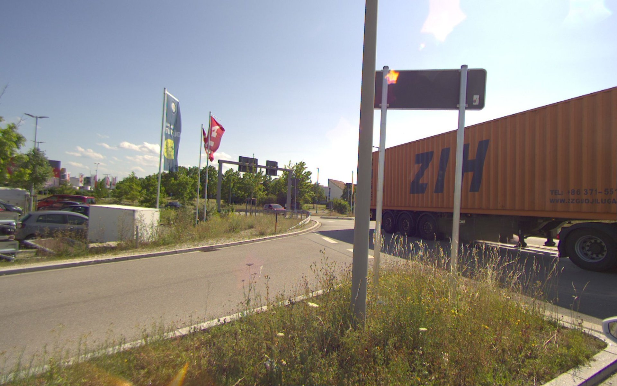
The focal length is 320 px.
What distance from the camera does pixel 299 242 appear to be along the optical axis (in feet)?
33.2

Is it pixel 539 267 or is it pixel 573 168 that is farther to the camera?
pixel 573 168

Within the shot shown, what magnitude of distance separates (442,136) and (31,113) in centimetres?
3088

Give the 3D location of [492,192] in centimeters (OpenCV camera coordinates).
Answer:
(560, -9, 976)

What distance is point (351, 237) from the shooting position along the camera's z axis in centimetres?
1187

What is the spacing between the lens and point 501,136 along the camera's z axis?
31.1 feet

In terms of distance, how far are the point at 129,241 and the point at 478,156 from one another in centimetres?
1161

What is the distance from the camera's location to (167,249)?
809cm

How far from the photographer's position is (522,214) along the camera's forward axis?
957 cm

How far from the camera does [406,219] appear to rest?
13.8m

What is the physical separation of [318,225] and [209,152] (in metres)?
9.25

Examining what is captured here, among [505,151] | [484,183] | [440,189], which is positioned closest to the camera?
[505,151]

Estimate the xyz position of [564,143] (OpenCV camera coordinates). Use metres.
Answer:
(6.30, -1.22, 7.86)

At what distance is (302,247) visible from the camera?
30.4ft

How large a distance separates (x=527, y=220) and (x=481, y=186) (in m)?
1.60

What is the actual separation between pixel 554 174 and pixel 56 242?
557 inches

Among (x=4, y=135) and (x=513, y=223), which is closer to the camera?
(x=4, y=135)

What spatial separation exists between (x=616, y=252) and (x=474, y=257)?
2.74 metres

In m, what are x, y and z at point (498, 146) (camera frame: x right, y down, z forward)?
(5.70, -1.41, 9.60)

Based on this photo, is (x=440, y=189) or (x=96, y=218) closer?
(x=440, y=189)

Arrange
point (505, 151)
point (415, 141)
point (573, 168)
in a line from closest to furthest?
1. point (573, 168)
2. point (505, 151)
3. point (415, 141)

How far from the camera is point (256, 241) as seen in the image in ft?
33.3

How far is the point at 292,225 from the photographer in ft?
49.1
